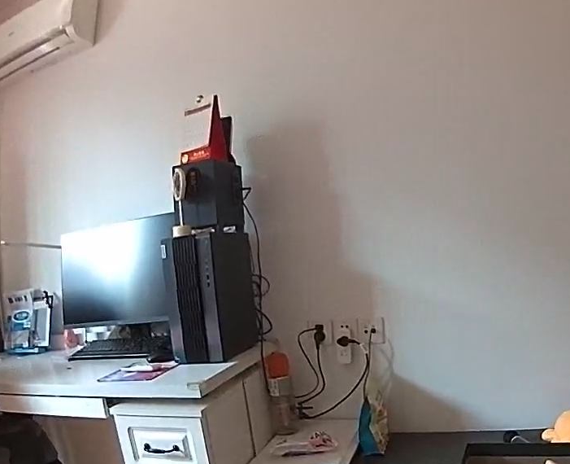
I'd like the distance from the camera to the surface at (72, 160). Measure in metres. 2.07 meters
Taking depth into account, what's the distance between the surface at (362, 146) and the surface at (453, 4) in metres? 0.61 meters
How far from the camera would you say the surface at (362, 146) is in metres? 1.64 meters
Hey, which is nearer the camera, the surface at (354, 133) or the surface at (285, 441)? the surface at (285, 441)
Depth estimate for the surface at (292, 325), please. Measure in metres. 1.68 meters
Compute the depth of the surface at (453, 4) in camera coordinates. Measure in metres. 1.57 meters
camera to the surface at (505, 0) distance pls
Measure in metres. 1.51 meters
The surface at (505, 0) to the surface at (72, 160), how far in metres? 1.81 meters
